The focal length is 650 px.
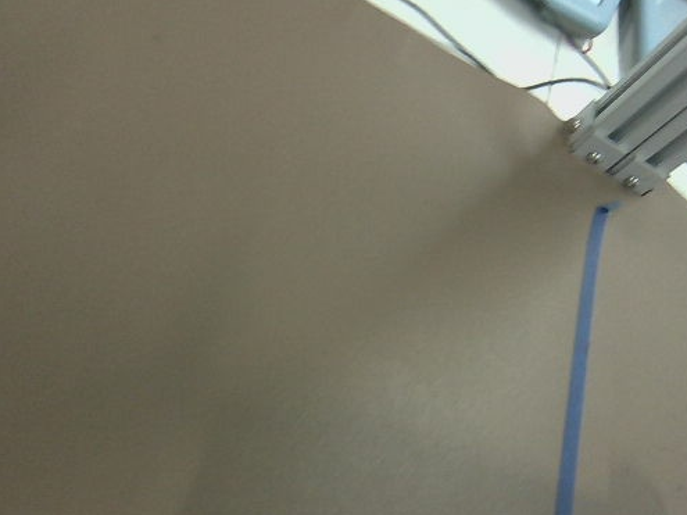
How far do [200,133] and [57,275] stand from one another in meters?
0.099

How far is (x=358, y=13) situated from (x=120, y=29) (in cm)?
14.6

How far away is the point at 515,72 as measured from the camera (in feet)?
2.021

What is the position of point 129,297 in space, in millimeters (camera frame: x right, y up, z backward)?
(-87, -17, -268)

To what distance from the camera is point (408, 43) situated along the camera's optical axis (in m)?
0.410

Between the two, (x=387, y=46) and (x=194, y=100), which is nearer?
(x=194, y=100)

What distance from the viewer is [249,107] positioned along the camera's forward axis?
33.9 cm

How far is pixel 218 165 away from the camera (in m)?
0.315

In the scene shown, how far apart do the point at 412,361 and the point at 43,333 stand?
0.158 m

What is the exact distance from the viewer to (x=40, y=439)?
0.760 feet

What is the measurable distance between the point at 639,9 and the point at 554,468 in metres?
0.615

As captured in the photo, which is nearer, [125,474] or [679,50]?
[125,474]

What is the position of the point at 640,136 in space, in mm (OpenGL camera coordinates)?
(188, 76, -404)

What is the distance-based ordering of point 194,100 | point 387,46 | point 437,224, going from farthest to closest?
1. point 387,46
2. point 437,224
3. point 194,100

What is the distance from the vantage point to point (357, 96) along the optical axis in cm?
37.2

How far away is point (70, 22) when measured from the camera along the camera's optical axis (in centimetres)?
32.0

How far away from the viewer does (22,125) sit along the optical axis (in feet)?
0.941

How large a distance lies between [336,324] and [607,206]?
0.218 meters

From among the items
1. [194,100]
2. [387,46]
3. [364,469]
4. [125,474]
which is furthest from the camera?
[387,46]

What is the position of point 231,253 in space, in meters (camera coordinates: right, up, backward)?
(-0.051, 0.002, -0.295)

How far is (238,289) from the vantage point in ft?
0.946

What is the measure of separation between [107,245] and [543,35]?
1.765 feet

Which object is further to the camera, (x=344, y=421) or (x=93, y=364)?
(x=344, y=421)
